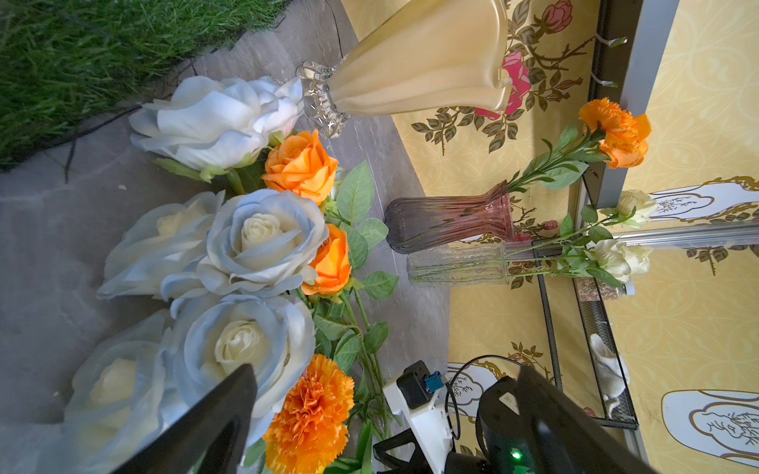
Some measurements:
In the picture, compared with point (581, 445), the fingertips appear higher.
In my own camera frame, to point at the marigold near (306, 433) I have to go down.
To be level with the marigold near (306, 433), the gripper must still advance 5.0 centimetres.
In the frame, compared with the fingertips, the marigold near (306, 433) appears lower.
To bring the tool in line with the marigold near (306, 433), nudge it left.
